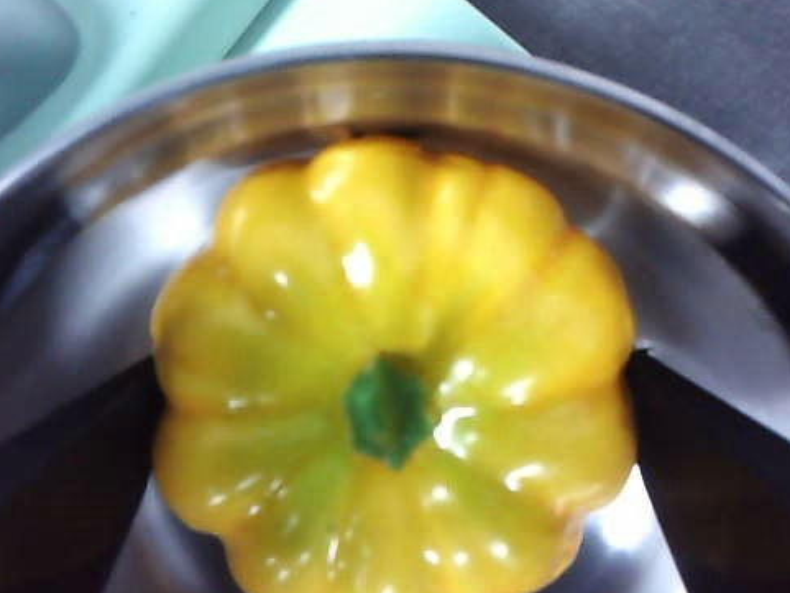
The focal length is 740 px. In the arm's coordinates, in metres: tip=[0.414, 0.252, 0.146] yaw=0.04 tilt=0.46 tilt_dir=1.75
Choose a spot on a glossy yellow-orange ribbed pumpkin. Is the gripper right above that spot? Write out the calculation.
Glossy yellow-orange ribbed pumpkin: at (396, 442)
Going straight down, the gripper lands at: (398, 379)
Offset right in the picture ≈ 0.002 m
Offset up in the picture ≈ -0.002 m
Picture right, in the arm's axes = (cos(yaw), sin(yaw)) = (cos(0.04), sin(0.04)) = (0.999, 0.040)
Picture up, in the arm's axes = (-sin(yaw), cos(yaw)) = (-0.040, 0.999)
Move = offset right · picture right + offset up · picture up = 0.002 · (0.999, 0.040) + (-0.002) · (-0.040, 0.999) = (0.002, -0.002) m
Target = tip + move = (0.414, 0.252) + (0.002, -0.002) = (0.416, 0.250) m
Distance to move = √(0.002² + (-0.002)²) = 0.003 m
Lined up (within 0.02 m)? 0.003 < 0.02, so yes
